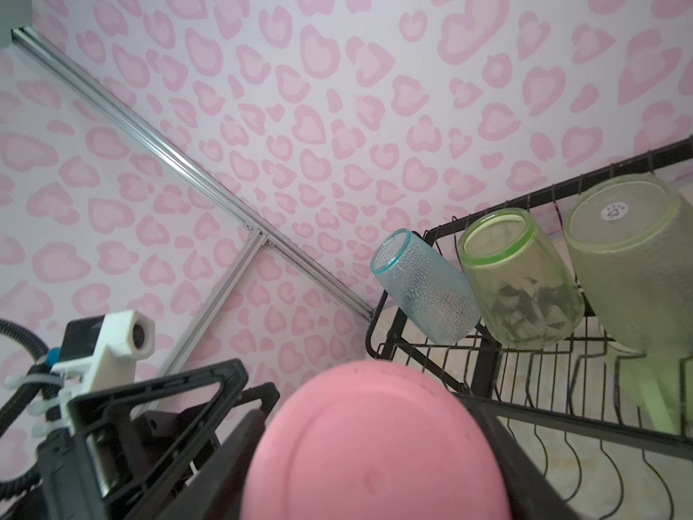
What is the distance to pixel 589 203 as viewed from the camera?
0.177m

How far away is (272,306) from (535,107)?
0.665m

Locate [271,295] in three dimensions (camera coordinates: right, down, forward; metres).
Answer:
(-0.190, 0.086, 0.762)

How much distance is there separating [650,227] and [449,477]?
0.172 meters

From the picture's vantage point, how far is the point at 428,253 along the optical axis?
297mm

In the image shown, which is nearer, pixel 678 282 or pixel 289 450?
pixel 289 450

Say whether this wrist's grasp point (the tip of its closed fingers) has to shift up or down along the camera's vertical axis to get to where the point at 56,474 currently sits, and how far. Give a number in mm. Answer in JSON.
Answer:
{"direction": "down", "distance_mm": 47}

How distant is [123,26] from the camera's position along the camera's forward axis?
1.824 ft

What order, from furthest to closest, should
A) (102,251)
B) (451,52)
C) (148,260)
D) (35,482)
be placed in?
(148,260)
(102,251)
(451,52)
(35,482)

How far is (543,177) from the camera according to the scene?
500 mm

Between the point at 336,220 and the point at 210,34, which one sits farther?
the point at 336,220

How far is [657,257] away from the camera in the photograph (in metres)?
0.144

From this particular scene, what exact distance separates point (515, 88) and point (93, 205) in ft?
2.543

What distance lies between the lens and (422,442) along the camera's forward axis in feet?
0.215

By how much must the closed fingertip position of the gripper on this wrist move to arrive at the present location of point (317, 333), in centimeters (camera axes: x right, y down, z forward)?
(-8.1, 14.0, 71.2)

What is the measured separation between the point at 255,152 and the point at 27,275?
16.84 inches

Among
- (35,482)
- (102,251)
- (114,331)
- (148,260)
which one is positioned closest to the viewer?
(35,482)

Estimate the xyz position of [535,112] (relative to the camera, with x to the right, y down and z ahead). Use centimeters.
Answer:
(29.9, -21.7, 44.2)

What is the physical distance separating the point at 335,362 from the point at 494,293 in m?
0.648

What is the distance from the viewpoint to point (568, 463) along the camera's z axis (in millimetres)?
321

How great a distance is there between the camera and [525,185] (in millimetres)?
519

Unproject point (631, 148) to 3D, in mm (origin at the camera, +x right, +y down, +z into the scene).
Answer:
(447, -164, 428)

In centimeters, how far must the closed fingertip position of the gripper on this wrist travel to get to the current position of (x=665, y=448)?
15.8

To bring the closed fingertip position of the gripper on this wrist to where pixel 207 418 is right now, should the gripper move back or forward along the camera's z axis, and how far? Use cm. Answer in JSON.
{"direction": "forward", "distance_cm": 6.8}

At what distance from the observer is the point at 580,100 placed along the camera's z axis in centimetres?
41.2

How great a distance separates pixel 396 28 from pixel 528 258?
39.8 centimetres

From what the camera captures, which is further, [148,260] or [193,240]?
[193,240]
